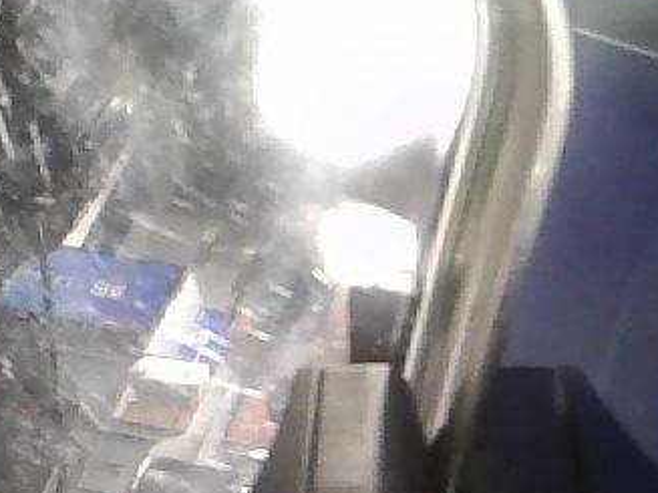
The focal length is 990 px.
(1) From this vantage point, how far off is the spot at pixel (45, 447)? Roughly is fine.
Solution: 18cm
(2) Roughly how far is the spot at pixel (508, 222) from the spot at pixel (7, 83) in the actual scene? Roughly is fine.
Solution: 9cm
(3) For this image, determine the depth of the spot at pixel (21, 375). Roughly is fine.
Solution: 18cm
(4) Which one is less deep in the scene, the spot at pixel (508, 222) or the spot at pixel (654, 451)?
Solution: the spot at pixel (508, 222)
